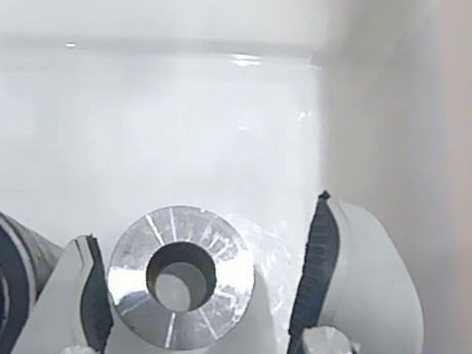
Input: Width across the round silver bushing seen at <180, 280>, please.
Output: It measures about 0.038 m.
